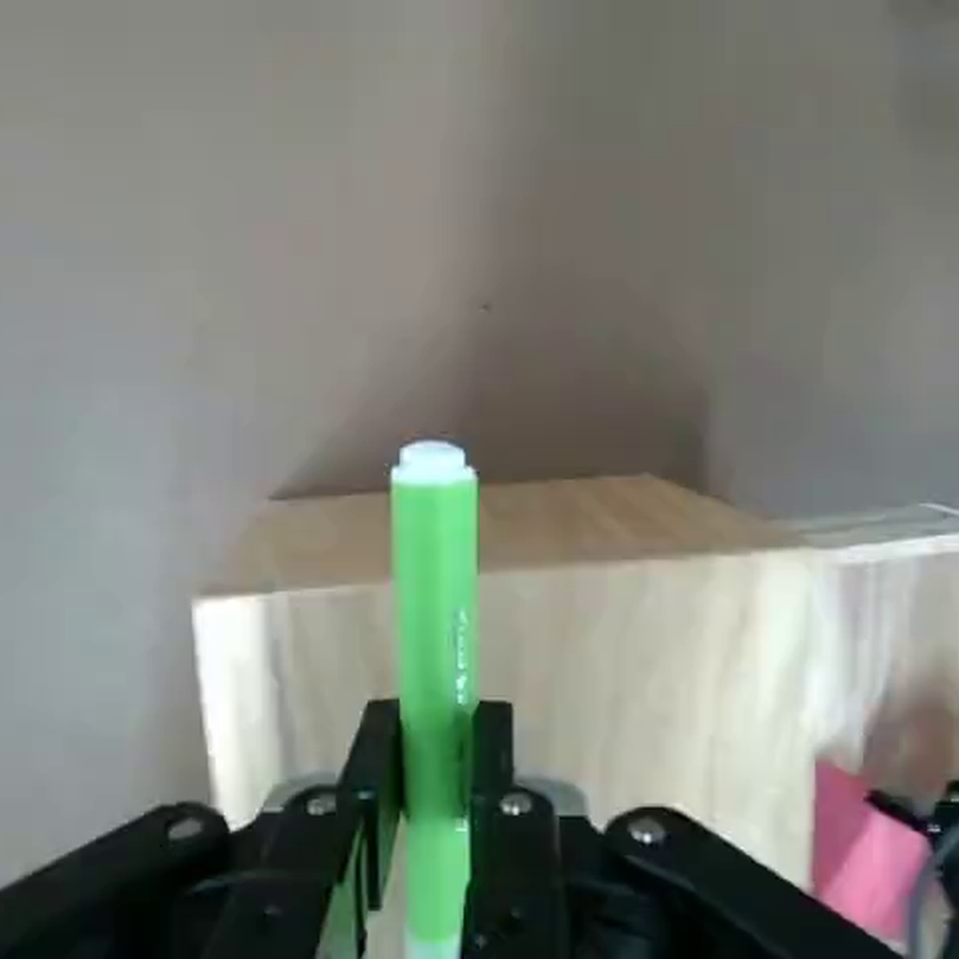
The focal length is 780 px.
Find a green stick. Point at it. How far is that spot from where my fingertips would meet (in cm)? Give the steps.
Where the fingertips would meet: at (442, 742), depth ≈ 15.6 cm
Green stick: at (436, 598), depth ≈ 14.1 cm
Forward = object depth - fingertip depth = 14.1 - 15.6 = -1.5 cm
Right of the fingertips ≈ 0.0 cm
Down from the fingertips ≈ -3.1 cm
Total distance = √(forward² + right² + down²) = √((-1.5)² + 0.0² + (-3.1)²) = 3.4 cm
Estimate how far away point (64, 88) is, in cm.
43.8
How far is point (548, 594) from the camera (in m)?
0.32
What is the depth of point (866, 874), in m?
0.39
